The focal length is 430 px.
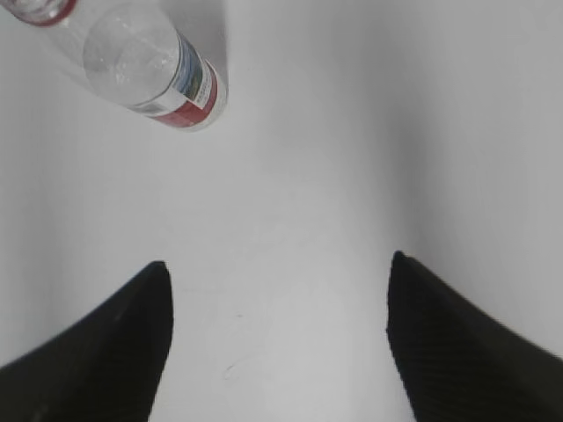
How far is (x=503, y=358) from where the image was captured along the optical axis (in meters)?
0.072

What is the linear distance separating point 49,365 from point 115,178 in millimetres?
353

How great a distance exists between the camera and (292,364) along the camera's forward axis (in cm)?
38.3

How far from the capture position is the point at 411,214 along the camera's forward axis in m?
0.372

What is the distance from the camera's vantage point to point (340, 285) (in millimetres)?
378

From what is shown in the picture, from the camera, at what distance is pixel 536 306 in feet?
1.185

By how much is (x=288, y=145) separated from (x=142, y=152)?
5.33 inches

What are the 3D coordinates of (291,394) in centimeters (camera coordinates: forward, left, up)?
(38.3, -0.7, -17.6)

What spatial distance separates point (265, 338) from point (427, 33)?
0.301 m

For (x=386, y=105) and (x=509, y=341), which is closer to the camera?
(x=509, y=341)

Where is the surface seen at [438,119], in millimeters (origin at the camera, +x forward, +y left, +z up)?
(371, -133, 65)

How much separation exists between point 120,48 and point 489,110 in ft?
0.957

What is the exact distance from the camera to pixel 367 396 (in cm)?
37.6

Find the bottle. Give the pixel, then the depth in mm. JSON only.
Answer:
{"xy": [157, 78], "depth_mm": 268}

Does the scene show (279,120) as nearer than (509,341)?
No

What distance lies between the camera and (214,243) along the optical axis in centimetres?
39.1

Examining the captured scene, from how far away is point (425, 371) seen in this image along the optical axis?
0.097 metres
